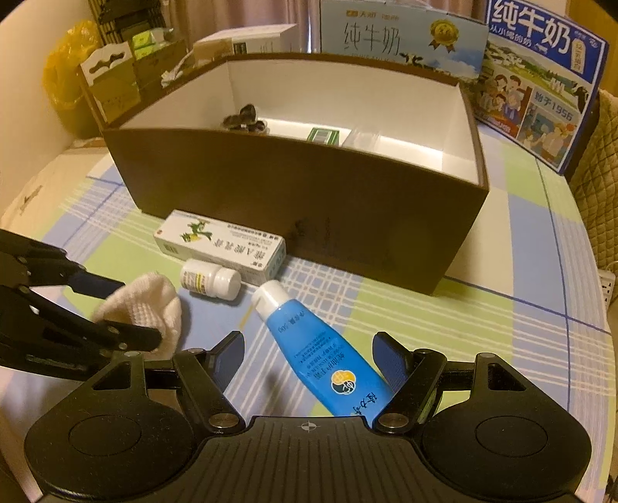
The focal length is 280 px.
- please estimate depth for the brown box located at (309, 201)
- 7.9in
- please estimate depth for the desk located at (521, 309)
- 8.5in
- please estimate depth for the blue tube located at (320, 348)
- 7.7in
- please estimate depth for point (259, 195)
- 8.4in
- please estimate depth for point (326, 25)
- 13.8in
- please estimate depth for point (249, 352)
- 8.2in
